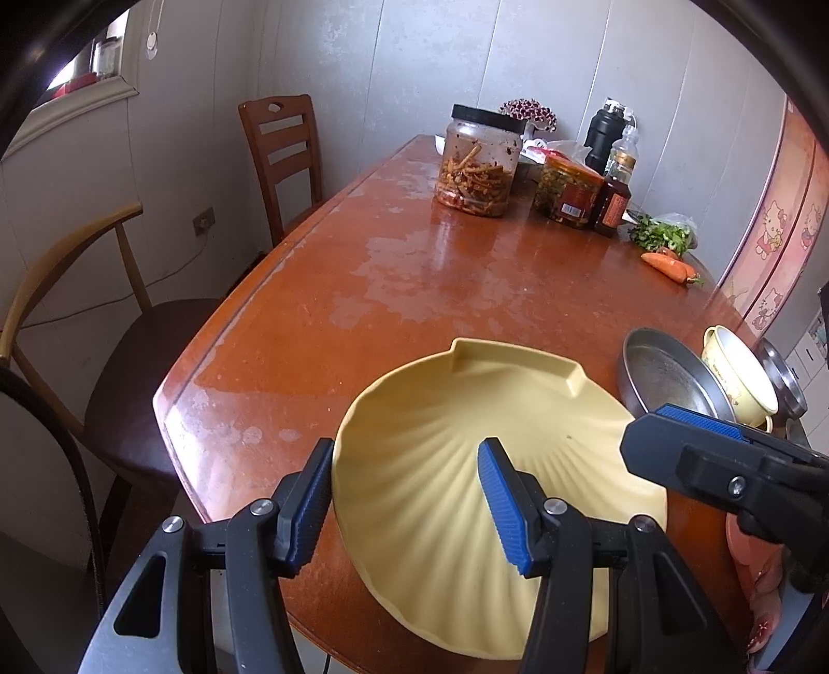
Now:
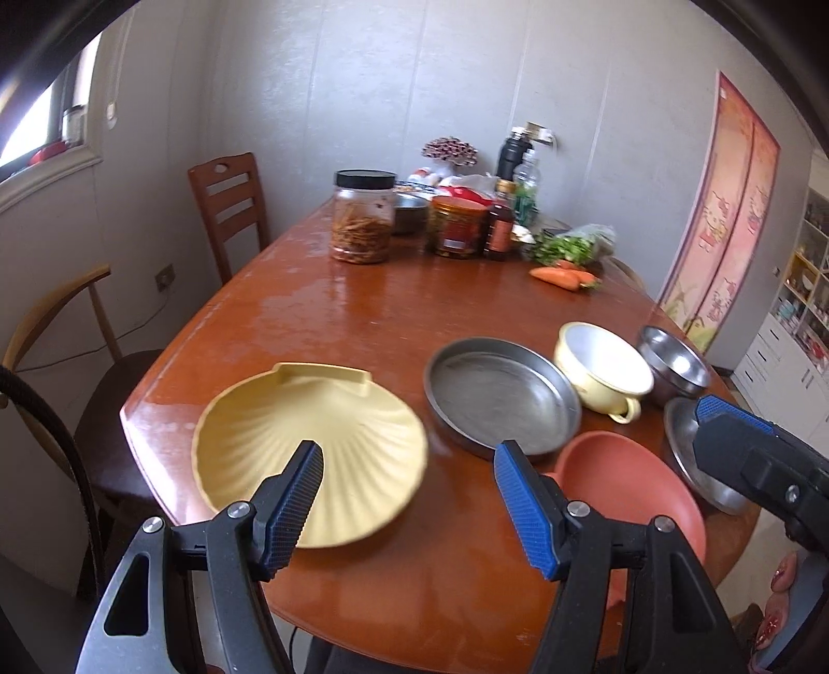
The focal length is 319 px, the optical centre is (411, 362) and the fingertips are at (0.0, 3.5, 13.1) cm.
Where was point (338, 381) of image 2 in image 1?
[536, 372]
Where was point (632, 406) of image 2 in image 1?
[768, 424]
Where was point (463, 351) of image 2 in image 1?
[635, 342]
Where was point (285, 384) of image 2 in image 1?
[461, 372]
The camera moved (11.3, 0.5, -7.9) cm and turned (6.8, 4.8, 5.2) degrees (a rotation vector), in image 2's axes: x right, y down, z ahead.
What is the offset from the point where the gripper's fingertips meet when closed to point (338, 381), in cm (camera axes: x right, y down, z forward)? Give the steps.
Match in image 1: (536, 372)
Lens distortion: small
Without the rotation = (536, 372) rotated by (-6.8, -4.8, -5.2) degrees = (509, 399)
Shift in x = 509 - 338 = 171 px
Pixels from centre = 509 - 411 = 98 px
Depth = (focal length · move right - pixels from centre · move ahead) / shift = (319 · 11.3 - 98 · (-7.9)) / 171 = (3604.7 - (-774.2)) / 171 = 4378.9 / 171 = 25.6 cm
Right of the camera ≈ -6.0 cm
Down from the camera ≈ 1.6 cm
Offset = (right, down, depth) - fingertips = (-6.0, 1.6, 25.6) - (0.0, 3.5, 13.1) = (-6.0, -1.9, 12.5) cm
Between the fingers? no
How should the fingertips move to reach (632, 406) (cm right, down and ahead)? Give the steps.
Match in image 1: (768, 424)
Lens distortion: too large to triangulate
Depth by eye ≈ 23.8 cm
Right of the camera ≈ 20.1 cm
Down from the camera ≈ 4.0 cm
Offset = (right, down, depth) - fingertips = (20.1, 4.0, 23.8) - (0.0, 3.5, 13.1) = (20.1, 0.5, 10.7) cm
Between the fingers? no
